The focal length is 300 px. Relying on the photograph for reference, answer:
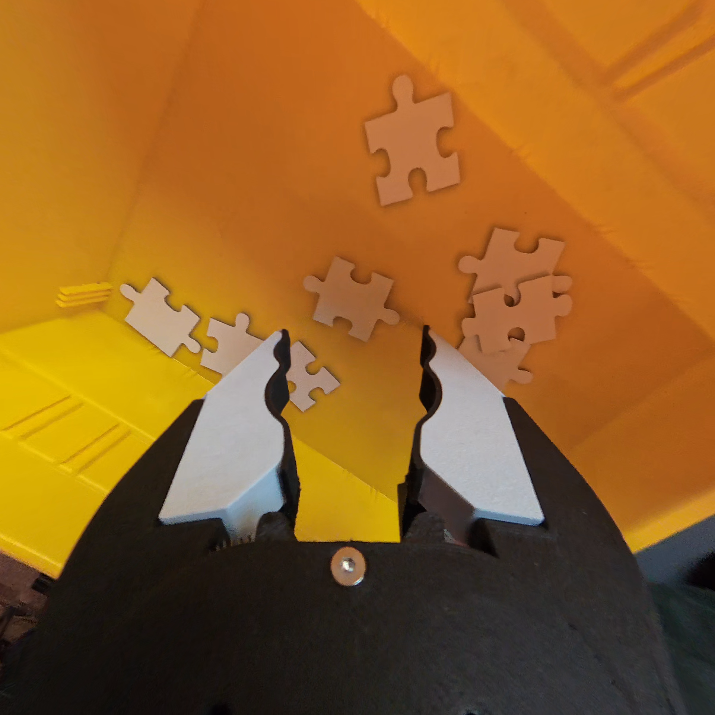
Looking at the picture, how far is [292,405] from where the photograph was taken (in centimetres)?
18.0

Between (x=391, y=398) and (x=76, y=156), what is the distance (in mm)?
168

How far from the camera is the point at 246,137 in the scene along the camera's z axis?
0.423 feet

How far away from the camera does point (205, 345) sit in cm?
17.0

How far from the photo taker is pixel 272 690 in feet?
0.126

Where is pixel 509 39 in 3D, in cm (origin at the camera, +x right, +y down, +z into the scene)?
(4.1, -8.6, 8.1)

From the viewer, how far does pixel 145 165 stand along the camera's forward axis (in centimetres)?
13.6

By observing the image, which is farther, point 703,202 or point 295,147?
point 295,147

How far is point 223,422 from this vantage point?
0.274 ft

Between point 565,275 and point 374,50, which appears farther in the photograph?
point 565,275

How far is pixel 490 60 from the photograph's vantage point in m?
0.091

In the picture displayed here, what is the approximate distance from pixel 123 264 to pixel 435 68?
0.168m

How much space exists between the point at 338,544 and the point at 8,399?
150mm

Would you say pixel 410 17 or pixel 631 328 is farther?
pixel 631 328

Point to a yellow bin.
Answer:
[97,387]

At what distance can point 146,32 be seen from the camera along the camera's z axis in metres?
0.104

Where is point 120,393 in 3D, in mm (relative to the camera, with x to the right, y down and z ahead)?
(-115, 17, 146)

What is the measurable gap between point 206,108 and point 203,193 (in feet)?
0.106
